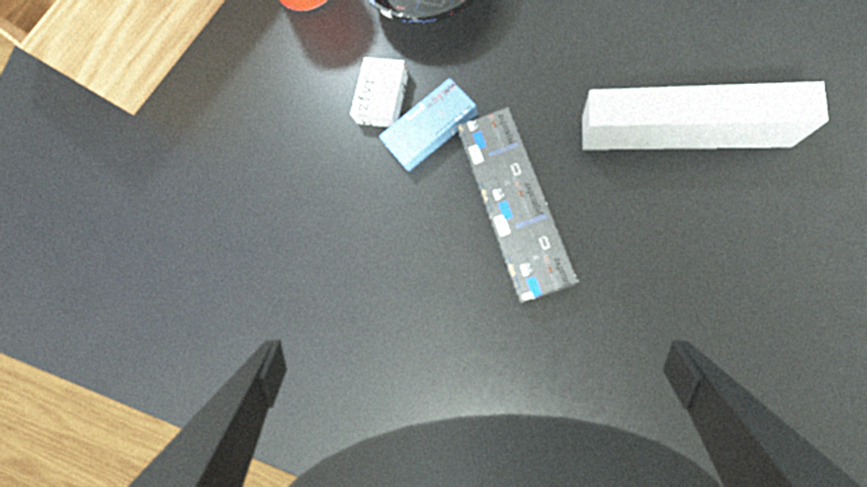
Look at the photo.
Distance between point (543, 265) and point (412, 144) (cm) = 15.8
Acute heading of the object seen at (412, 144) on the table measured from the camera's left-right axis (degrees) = 38
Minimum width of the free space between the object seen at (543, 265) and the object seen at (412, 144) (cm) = 0.5
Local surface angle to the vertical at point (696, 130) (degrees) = 0
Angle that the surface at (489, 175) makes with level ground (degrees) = 0
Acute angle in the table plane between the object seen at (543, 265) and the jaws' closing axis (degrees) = 72
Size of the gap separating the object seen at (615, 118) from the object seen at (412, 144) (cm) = 9.3
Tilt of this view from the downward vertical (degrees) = 16
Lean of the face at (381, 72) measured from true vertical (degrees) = 90
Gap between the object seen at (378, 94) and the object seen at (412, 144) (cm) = 0.5
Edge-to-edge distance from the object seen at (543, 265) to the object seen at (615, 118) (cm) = 4.8
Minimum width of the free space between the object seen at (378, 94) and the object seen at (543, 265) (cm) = 6.2
